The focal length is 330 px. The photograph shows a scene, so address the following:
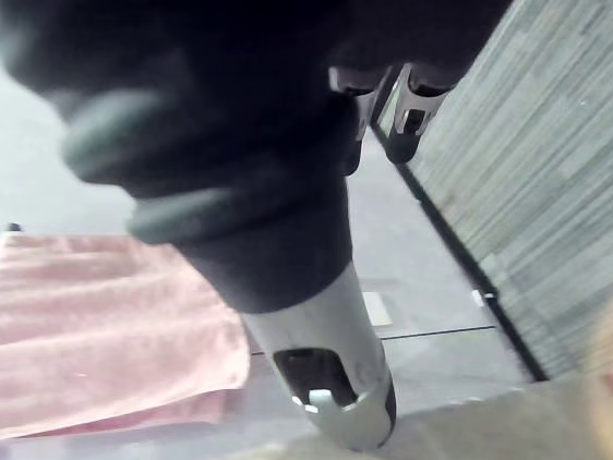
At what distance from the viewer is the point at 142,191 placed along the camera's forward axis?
0.063m

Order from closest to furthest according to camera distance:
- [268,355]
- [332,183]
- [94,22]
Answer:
1. [94,22]
2. [332,183]
3. [268,355]

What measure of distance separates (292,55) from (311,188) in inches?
0.87

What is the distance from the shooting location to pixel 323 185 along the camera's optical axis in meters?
0.062

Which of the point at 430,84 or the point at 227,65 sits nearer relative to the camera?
the point at 227,65

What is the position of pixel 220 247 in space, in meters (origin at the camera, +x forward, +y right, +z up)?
(0.067, -0.018, -0.004)

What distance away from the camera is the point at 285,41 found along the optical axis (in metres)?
0.054

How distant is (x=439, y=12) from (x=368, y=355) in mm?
82

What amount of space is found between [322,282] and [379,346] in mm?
32

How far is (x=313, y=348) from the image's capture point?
8.0 cm

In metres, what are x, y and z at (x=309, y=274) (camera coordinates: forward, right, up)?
(0.074, 0.001, -0.010)

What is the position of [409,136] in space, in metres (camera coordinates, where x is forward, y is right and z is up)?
(0.172, 0.052, 0.047)

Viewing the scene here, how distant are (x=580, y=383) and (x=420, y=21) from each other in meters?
0.261

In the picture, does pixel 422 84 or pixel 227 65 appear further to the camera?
pixel 422 84

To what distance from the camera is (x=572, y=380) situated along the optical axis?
0.726ft

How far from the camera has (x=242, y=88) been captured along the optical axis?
2.05 inches

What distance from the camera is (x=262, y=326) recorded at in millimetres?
84

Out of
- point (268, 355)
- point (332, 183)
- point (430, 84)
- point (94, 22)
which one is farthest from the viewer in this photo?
point (430, 84)

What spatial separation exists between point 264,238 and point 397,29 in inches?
2.18

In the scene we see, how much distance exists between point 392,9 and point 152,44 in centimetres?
5.0

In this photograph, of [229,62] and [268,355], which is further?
[268,355]

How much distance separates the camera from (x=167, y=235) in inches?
2.53

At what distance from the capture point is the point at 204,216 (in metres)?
0.060
